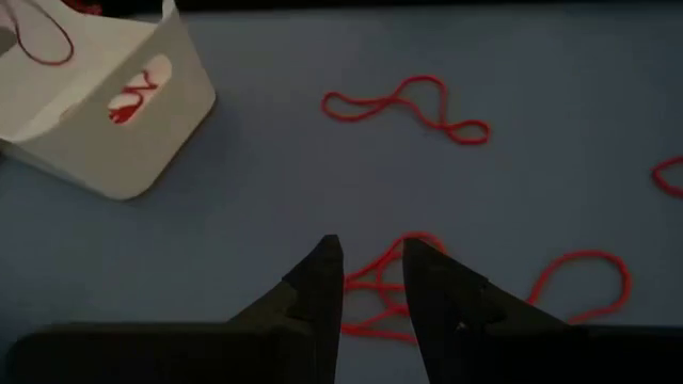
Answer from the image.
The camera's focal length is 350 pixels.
Note to self: check how much farther the surface at [310, 52] is from the camera than the surface at [59, 296]. Report lengths in millimeters. Number only. -> 83
Let me know the depth of the surface at [249, 79]. Report lengths in millimeters. Number only. -> 305
how far is the surface at [397, 325] from the surface at [59, 296] in real life
Report lengths in millimeters. Number only. -> 221
Check whether the distance from the camera to the surface at [285, 218] exceeds 100 mm. -> Yes
Distance from camera: which is greater, the surface at [384, 99] or the surface at [397, 325]? -> surface at [384, 99]
Not the pixel distance, the real one: how far is the surface at [310, 52] from the surface at [658, 96], in millimeters? Number only. -> 258
the surface at [658, 96] further than 100 mm from cam -> Yes
Find the distance between the surface at [249, 79] and the surface at [384, 99]. Report lengths in millimeters. Number only. -> 126
